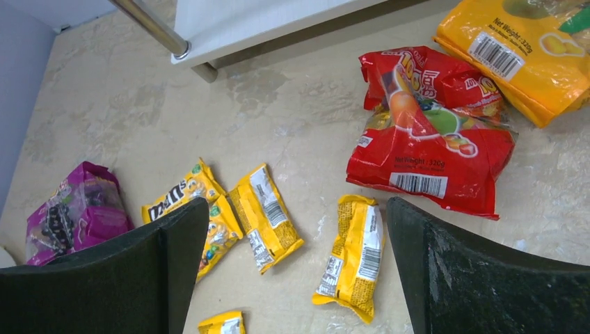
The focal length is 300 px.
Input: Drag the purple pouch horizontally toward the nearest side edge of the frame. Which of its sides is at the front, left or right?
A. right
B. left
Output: B. left
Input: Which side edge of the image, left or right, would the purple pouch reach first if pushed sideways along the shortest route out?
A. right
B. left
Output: B. left
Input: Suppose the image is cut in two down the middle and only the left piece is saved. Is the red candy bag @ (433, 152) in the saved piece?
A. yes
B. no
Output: B. no
